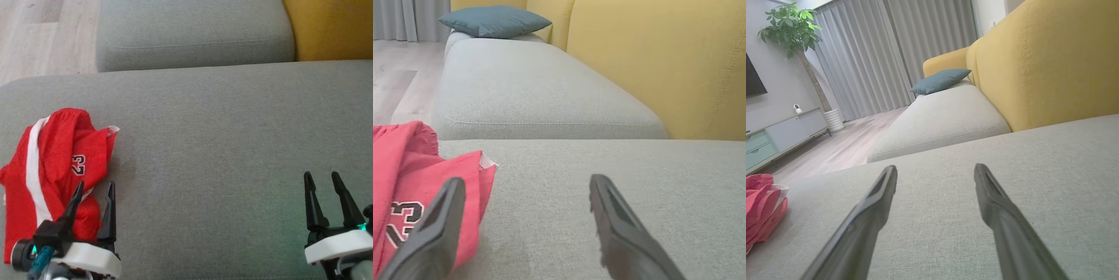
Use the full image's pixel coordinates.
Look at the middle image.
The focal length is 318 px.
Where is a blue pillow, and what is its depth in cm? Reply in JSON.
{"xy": [492, 20], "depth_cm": 166.1}
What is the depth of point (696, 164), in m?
0.454
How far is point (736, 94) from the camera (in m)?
0.668
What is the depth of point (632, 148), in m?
0.497
